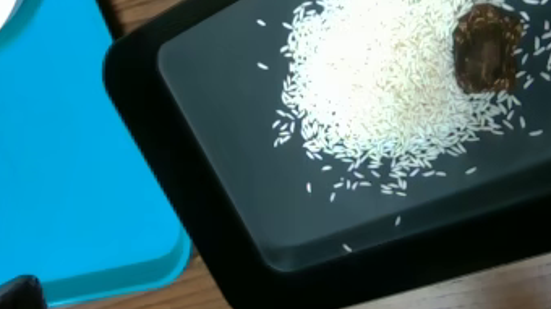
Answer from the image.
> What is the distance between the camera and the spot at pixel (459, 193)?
29.0 cm.
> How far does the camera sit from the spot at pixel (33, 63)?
35.0 cm.
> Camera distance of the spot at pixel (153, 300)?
39.8 cm.
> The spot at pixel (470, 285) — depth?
30.9 cm.
